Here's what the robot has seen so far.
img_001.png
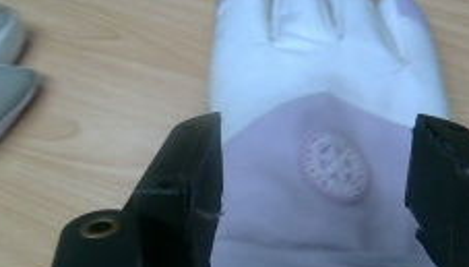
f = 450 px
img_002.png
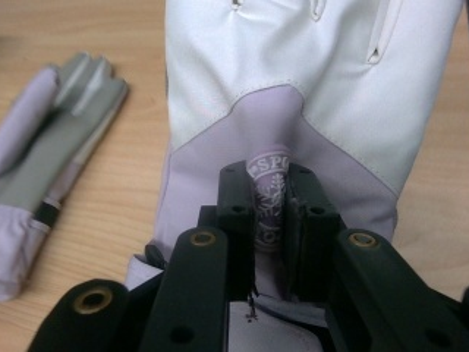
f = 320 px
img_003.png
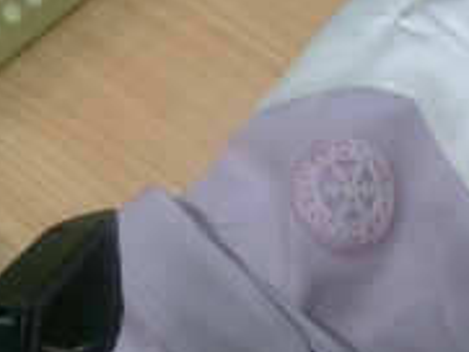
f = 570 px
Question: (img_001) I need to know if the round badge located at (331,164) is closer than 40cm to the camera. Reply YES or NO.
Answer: YES

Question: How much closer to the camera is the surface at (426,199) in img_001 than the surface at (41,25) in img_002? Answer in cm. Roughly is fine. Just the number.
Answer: 34

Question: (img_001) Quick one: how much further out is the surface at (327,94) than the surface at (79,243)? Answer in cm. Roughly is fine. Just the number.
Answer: 11

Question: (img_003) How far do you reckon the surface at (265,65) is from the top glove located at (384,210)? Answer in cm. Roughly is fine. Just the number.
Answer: 16

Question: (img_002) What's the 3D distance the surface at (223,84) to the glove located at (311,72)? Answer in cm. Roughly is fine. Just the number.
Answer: 3

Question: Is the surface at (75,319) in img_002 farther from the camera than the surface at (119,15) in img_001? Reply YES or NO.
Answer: NO

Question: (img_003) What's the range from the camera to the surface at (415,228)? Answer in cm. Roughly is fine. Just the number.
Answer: 12

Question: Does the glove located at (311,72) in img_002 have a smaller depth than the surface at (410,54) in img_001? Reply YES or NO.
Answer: YES

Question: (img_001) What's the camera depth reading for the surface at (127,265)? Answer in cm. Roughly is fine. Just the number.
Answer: 6

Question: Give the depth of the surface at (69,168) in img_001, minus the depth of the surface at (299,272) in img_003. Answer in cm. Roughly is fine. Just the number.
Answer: 11

